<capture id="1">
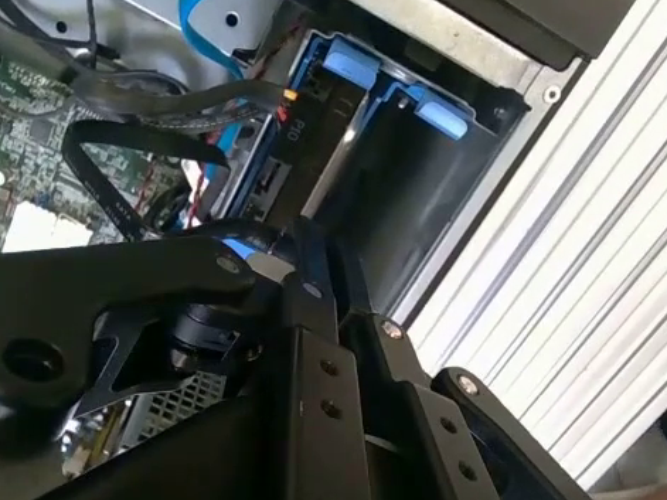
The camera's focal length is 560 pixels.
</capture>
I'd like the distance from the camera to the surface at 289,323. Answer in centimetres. 10 cm
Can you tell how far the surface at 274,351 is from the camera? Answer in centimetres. 10 cm
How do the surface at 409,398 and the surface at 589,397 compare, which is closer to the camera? The surface at 409,398
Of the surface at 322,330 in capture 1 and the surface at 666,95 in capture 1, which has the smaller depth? The surface at 322,330 in capture 1
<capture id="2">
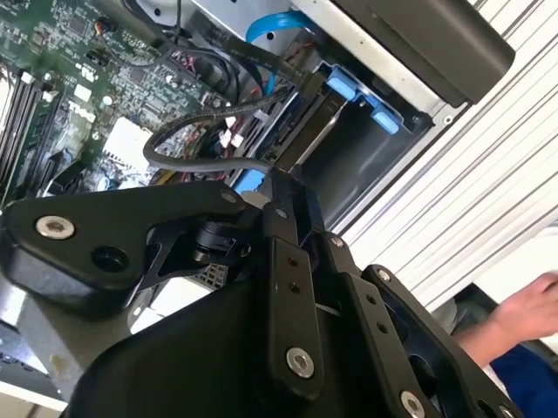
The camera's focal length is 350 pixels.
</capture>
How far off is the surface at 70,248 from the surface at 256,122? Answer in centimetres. 21 cm
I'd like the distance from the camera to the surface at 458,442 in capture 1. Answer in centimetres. 9 cm
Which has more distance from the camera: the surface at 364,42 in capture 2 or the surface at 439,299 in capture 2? The surface at 439,299 in capture 2
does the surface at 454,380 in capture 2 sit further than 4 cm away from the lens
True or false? True
